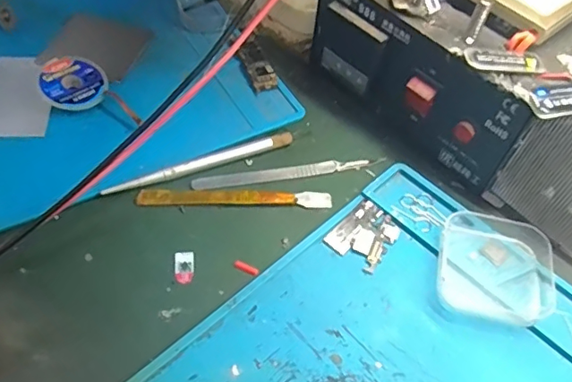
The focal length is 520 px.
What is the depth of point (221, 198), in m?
0.325
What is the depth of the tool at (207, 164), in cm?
33.8
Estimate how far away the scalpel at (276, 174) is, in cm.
34.5
